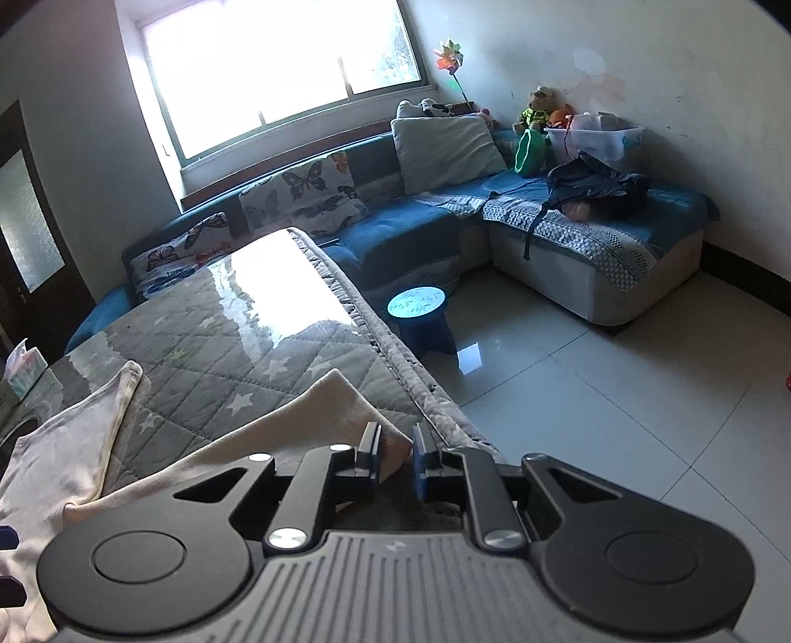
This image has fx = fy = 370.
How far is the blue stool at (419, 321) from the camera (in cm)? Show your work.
True size ≈ 22.4 cm
Endpoints: (413, 288), (426, 351)
Apparent size = √((426 - 413)² + (351 - 288)²) = 64 px
Depth = focal length × true size / apparent size = 370 × 22.4 / 64 = 129.5 cm
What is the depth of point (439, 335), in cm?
124.2
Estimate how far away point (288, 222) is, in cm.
174.0
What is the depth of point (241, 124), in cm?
220.3
